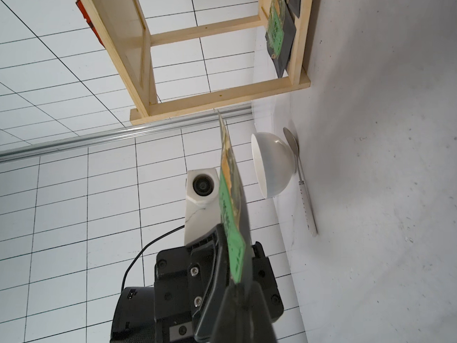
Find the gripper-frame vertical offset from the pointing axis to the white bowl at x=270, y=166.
9.8 centimetres down.
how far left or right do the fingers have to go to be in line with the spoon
10.0 centimetres to the right.
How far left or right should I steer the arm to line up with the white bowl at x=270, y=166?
4.4 centimetres to the right.
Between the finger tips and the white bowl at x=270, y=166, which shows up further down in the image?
The finger tips.
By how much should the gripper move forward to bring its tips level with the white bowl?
29.5 centimetres.
